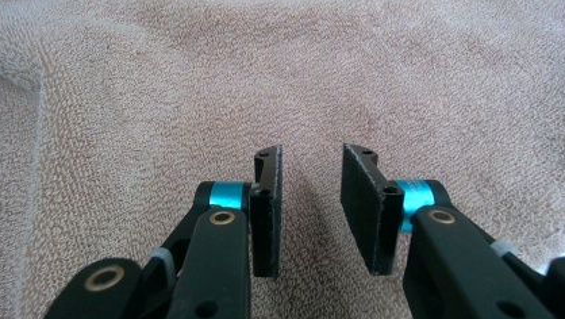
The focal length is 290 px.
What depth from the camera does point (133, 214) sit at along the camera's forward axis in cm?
14.0

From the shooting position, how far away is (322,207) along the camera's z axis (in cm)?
14.2

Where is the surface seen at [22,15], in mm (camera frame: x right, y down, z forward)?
(-185, -103, 208)

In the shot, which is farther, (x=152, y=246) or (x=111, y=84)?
(x=111, y=84)

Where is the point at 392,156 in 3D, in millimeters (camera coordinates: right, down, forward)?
(59, -2, 157)

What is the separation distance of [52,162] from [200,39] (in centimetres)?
10.9

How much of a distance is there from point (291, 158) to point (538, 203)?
12.3 cm

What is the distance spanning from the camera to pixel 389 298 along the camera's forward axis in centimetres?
10.7

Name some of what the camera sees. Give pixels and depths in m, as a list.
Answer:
- towel (280, 79): 0.178 m

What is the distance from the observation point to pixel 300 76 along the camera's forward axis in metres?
0.18

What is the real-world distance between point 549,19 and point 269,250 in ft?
0.79

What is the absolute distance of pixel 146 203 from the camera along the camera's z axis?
0.14 metres

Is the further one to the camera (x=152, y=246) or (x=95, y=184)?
(x=95, y=184)

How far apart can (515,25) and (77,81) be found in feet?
0.92

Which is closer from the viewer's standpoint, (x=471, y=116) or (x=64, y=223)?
(x=64, y=223)

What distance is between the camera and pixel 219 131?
0.16 meters

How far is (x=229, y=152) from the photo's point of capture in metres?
0.15

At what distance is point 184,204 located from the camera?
13.9cm
